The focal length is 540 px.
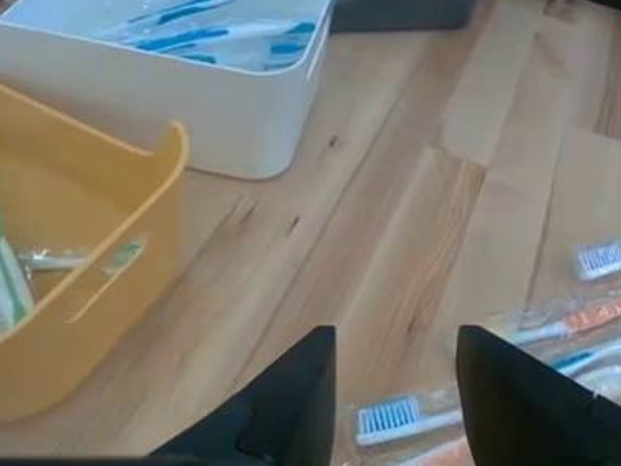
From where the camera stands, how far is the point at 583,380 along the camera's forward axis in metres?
0.24

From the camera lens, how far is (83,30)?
15.13 inches

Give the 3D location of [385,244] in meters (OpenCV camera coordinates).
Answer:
(0.044, 0.007, 0.308)

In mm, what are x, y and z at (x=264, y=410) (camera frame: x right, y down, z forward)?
(-6, 22, 68)

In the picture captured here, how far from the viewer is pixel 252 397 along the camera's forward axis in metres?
0.07

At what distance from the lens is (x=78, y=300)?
205 millimetres

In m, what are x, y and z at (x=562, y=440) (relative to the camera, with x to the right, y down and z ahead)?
(0.030, 0.025, 0.061)

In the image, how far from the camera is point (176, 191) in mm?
227

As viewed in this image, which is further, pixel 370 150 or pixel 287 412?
pixel 370 150

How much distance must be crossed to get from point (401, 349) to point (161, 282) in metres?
0.12

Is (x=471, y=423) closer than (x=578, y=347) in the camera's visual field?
Yes

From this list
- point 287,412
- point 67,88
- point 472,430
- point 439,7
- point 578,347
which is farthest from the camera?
point 439,7

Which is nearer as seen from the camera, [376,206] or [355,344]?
[355,344]

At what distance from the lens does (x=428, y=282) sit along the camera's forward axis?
29.2cm

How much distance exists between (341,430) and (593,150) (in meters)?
0.28

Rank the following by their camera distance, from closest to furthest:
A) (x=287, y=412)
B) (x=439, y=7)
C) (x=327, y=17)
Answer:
1. (x=287, y=412)
2. (x=327, y=17)
3. (x=439, y=7)

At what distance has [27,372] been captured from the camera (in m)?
0.21

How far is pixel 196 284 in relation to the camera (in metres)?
0.28

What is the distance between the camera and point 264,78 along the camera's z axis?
0.27 metres

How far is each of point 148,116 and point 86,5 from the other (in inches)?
5.64

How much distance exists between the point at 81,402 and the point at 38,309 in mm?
78

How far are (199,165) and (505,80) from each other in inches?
10.06

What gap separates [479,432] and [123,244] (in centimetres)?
16.3
